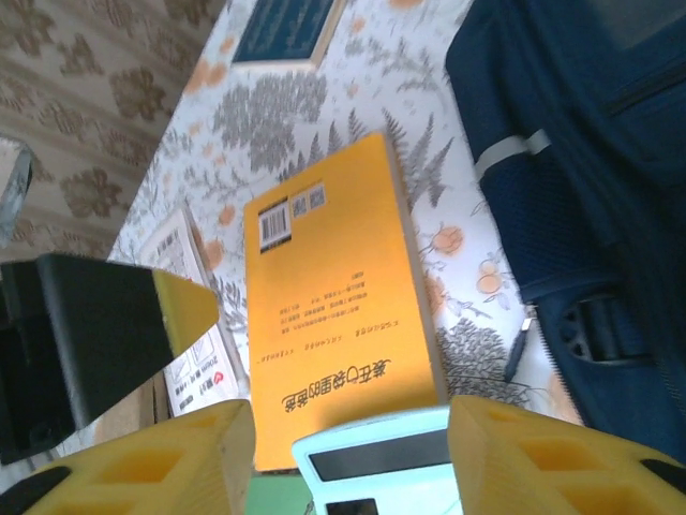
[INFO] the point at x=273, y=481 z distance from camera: 27.3 centimetres
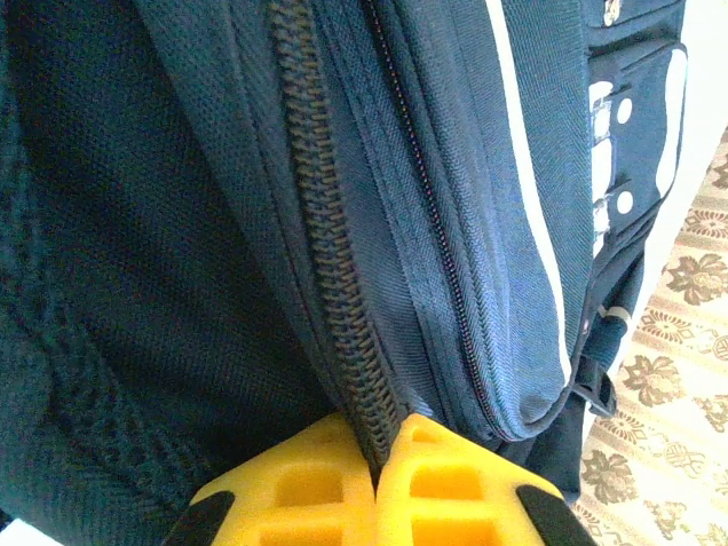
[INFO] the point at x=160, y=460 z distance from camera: 8.4 centimetres
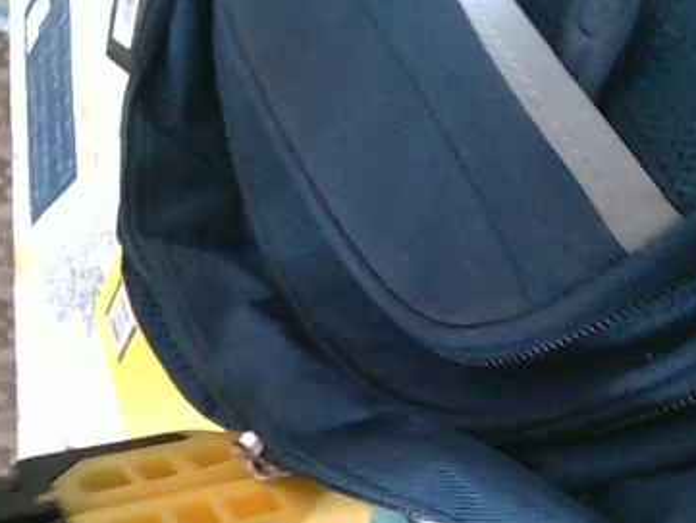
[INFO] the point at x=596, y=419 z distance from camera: 12.5 centimetres
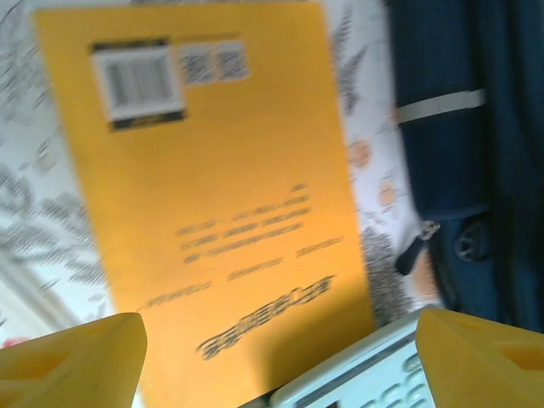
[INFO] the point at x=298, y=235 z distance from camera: 18.8 centimetres
